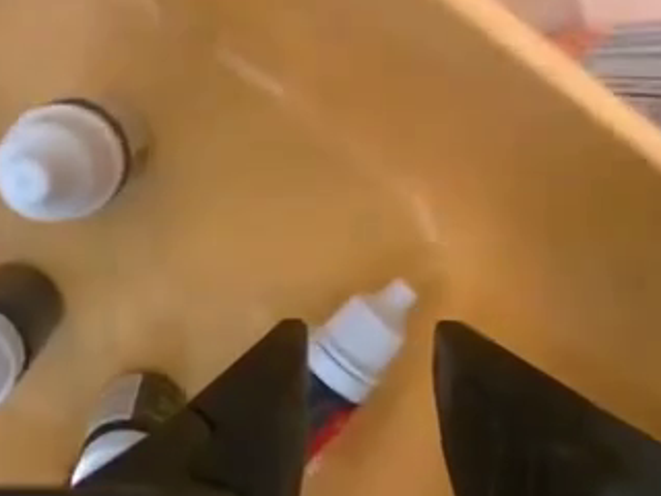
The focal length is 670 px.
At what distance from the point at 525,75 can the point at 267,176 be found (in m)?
0.08

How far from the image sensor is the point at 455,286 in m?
0.15

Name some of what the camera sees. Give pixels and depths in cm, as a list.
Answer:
- white cap [372, 317]: 13.7 cm

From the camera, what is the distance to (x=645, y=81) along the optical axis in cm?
9.8

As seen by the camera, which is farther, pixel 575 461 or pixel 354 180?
pixel 354 180

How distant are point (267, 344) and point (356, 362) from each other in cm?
4.4

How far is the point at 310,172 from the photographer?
142 mm

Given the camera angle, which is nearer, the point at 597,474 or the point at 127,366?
the point at 597,474

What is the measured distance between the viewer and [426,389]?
0.472 ft

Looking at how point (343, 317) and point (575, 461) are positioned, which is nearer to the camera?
point (575, 461)

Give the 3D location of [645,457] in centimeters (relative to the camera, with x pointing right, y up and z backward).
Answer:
(3.1, -2.0, -6.6)

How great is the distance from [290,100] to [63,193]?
2.07 inches

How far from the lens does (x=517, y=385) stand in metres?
0.08

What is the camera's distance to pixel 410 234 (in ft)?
0.48

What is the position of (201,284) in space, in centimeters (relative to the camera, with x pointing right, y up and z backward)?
(-2.8, -0.8, -14.6)

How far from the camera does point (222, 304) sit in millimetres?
147

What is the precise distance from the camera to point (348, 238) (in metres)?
0.15

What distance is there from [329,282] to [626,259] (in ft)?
0.21
